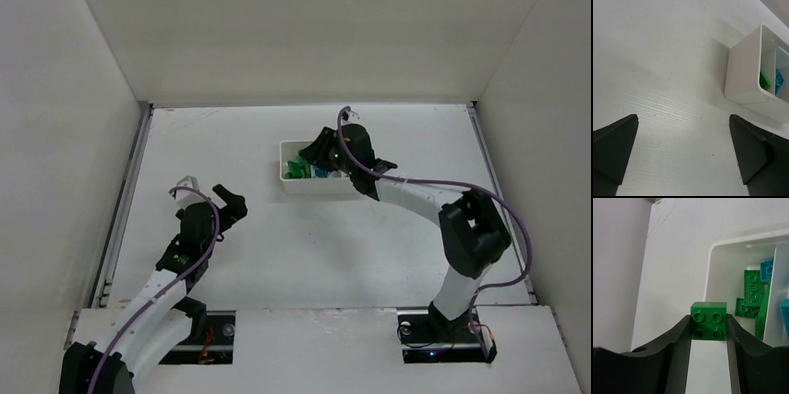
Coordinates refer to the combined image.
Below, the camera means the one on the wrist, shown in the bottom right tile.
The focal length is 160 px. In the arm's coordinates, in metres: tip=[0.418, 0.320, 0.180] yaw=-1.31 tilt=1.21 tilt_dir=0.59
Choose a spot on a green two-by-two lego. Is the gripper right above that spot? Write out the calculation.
Green two-by-two lego: pixel (708, 320)
Where the gripper would land: (709, 317)
Gap right in the picture: about 0.006 m
Gap up in the picture: about -0.003 m
Picture right, in the arm's axes = (cos(yaw), sin(yaw)) = (cos(-1.31), sin(-1.31)) = (0.258, -0.966)
Picture up, in the arm's axes = (-sin(yaw), cos(yaw)) = (0.966, 0.258)
Move = gap right * picture right + gap up * picture up = 0.006 * (0.258, -0.966) + (-0.003) * (0.966, 0.258) = (-0.001, -0.007) m
Goal = tip + move = (0.418, 0.320) + (-0.001, -0.007) = (0.417, 0.313) m
Length of the move = sqrt((-0.001)^2 + (-0.007)^2) = 0.007 m
Lined up (within 0.02 m)? 0.007 < 0.02, so yes
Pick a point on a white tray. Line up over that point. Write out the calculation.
White tray: pixel (711, 259)
Where the gripper would land: (709, 317)
Gap right in the picture: about -0.045 m
Gap up in the picture: about 0.092 m
Picture right, in the arm's axes = (cos(yaw), sin(yaw)) = (cos(-1.31), sin(-1.31)) = (0.258, -0.966)
Picture up, in the arm's axes = (-sin(yaw), cos(yaw)) = (0.966, 0.258)
Move = gap right * picture right + gap up * picture up = -0.045 * (0.258, -0.966) + 0.092 * (0.966, 0.258) = (0.077, 0.067) m
Goal = tip + move = (0.418, 0.320) + (0.077, 0.067) = (0.495, 0.387) m
Length of the move = sqrt(0.077^2 + 0.067^2) = 0.102 m
Lined up to begin with (within 0.02 m)? 0.102 >= 0.02, so no
